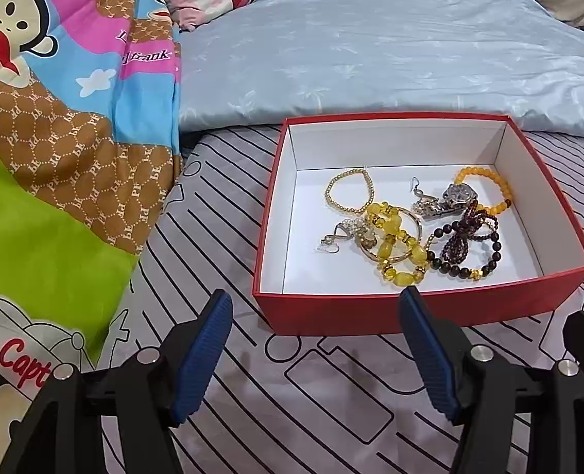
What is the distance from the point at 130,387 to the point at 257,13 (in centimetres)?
85.5

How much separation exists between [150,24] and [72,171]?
0.415m

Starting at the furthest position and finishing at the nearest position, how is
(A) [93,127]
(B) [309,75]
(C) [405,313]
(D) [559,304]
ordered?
(B) [309,75], (A) [93,127], (D) [559,304], (C) [405,313]

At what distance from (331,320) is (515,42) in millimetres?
672

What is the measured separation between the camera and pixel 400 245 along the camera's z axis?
24.8cm

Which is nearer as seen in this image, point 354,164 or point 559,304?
point 559,304

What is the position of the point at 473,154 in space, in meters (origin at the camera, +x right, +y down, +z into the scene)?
(0.188, -0.084, 0.283)

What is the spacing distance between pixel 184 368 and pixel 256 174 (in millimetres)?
275

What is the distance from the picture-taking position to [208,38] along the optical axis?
57.7 cm

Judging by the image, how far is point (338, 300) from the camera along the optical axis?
166 mm

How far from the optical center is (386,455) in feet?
0.524

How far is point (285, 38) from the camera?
0.499 meters

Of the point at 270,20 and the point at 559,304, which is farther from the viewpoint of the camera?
the point at 270,20

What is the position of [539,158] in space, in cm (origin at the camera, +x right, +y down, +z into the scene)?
(20.9, -6.2, 20.2)

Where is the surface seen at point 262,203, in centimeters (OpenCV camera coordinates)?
(-2.9, -3.3, 30.4)

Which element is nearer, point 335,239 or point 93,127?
point 335,239

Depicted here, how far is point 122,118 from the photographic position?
0.365m

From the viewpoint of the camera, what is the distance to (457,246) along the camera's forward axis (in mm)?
234

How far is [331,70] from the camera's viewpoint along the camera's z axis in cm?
39.0

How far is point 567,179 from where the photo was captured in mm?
257

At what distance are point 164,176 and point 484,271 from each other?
1.186 ft

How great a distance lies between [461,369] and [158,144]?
39.7 cm

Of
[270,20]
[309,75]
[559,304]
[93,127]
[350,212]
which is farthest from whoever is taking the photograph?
[270,20]
